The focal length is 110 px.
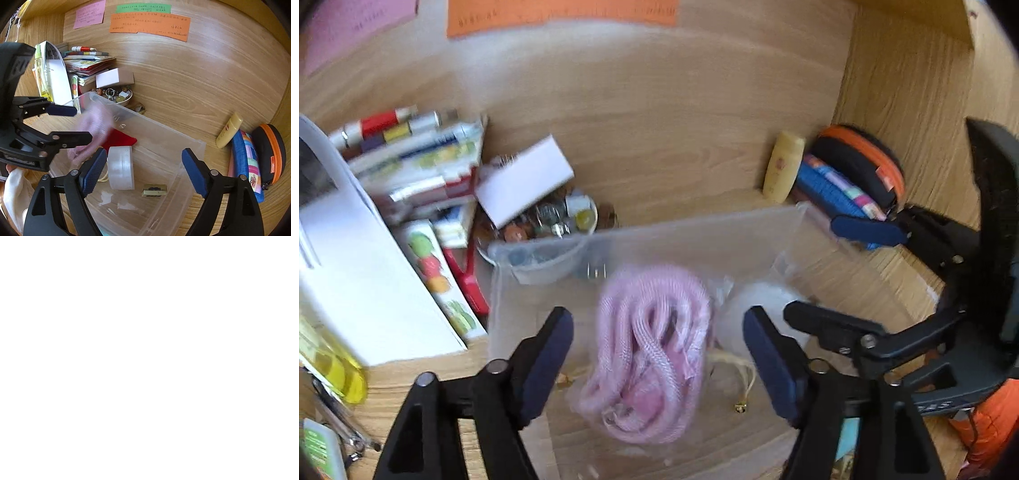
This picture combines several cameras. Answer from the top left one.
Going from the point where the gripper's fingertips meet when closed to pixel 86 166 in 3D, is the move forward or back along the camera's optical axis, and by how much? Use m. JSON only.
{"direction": "back", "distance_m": 0.054}

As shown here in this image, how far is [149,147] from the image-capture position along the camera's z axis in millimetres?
217

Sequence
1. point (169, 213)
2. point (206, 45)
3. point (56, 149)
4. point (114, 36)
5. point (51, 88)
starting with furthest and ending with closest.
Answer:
point (51, 88)
point (114, 36)
point (206, 45)
point (169, 213)
point (56, 149)

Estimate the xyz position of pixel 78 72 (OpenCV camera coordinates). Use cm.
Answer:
(-15.7, -11.6, 21.8)

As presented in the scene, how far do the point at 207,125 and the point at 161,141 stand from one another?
17.2 centimetres

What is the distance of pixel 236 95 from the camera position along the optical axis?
0.658 feet

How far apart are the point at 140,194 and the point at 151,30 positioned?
332mm

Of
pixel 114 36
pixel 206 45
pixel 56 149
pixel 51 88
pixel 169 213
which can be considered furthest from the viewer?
pixel 51 88

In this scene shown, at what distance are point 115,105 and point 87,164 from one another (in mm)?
139

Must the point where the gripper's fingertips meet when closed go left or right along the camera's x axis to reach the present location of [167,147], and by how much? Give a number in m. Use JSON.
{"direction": "right", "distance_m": 0.039}

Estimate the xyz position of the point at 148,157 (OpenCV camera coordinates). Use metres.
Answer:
(0.008, 0.071, 0.209)

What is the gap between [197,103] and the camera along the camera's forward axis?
0.258 meters

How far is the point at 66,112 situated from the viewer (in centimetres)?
15.3

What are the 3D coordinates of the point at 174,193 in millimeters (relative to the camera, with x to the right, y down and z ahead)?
(52, 123, 155)

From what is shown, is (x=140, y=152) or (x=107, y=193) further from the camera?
(x=140, y=152)

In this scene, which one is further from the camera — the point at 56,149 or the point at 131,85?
the point at 131,85

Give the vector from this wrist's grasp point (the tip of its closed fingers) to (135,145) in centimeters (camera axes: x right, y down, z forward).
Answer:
(-2.0, 1.4, 9.7)

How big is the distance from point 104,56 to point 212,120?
33.4 cm

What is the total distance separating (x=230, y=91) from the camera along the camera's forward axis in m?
0.204

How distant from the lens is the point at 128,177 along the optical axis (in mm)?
109

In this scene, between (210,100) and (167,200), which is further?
(210,100)

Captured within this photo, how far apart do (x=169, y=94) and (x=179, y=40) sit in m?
0.140

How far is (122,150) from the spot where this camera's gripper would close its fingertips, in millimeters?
31

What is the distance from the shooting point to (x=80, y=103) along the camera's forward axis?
224mm

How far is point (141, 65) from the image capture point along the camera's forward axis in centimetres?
26.4

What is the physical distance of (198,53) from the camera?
0.637 feet

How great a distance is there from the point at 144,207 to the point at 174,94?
25.3 cm
